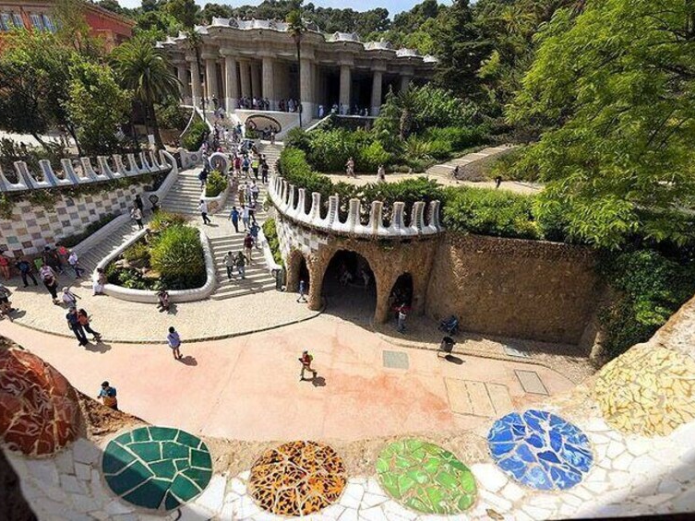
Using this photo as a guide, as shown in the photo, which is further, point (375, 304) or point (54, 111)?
point (54, 111)

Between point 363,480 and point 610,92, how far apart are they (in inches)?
461

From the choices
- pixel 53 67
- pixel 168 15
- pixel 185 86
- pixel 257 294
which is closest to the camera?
pixel 257 294

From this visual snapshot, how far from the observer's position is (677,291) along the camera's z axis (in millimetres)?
11596

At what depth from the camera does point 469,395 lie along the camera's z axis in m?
12.2

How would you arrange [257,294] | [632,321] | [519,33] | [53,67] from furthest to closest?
[519,33], [53,67], [257,294], [632,321]

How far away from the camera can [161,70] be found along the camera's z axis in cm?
2566

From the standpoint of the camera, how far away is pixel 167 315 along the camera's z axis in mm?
14828

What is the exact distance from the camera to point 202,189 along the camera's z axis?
77.9 feet

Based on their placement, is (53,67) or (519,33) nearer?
(53,67)

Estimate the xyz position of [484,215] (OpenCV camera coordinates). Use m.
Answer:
(5.31, -1.76, 14.26)

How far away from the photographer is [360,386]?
39.8 feet

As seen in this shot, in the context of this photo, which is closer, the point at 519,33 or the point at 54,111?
the point at 54,111

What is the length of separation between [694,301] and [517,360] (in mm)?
8727

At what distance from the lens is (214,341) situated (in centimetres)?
1363

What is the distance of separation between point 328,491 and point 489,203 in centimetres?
1257

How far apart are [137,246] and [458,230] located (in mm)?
15365

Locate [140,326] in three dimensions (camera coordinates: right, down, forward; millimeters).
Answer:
(-8198, 2633, 14080)

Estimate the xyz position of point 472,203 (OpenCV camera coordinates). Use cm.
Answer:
(503, -232, 1478)

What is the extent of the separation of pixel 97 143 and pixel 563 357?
93.5 ft

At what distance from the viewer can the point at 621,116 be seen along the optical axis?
34.3 ft

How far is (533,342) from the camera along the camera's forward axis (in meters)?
15.2

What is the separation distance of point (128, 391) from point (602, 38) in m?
16.9
